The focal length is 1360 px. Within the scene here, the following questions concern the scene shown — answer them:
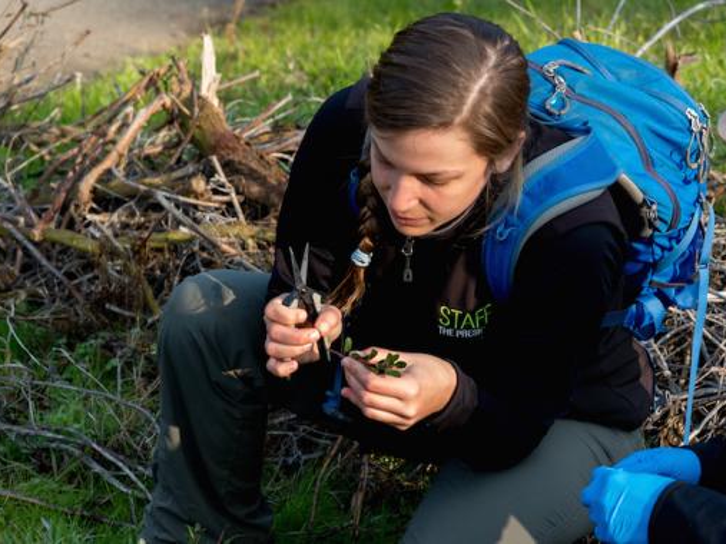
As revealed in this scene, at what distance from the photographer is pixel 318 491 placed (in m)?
3.32

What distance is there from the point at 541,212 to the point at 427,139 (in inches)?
10.3

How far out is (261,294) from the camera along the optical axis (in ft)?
9.74

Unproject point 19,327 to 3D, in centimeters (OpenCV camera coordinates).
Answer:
(-101, 16, 404)

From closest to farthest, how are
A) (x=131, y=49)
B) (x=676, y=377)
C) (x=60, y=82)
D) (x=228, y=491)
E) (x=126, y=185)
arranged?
(x=228, y=491) < (x=676, y=377) < (x=126, y=185) < (x=60, y=82) < (x=131, y=49)

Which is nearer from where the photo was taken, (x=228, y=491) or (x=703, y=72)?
(x=228, y=491)

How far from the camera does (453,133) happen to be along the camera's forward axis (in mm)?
2458

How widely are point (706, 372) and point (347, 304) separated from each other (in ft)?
3.77

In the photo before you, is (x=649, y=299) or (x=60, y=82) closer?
(x=649, y=299)

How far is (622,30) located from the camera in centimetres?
606

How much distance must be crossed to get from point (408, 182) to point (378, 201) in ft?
0.73

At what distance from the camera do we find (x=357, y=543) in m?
3.24

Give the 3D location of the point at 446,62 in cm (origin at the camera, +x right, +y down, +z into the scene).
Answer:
(15, -38, 244)

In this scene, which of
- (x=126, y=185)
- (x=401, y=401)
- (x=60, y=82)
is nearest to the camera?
(x=401, y=401)

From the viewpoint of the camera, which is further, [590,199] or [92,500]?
[92,500]

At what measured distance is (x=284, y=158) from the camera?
175 inches

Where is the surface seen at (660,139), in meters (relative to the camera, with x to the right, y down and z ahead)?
(0.59, -0.26, 2.66)

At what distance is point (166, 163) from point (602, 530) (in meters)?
2.48

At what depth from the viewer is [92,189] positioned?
430 cm

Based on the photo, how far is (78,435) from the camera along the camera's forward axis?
353 centimetres

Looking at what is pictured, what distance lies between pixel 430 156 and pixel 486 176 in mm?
161

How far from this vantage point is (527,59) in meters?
2.78

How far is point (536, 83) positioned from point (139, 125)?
163 cm
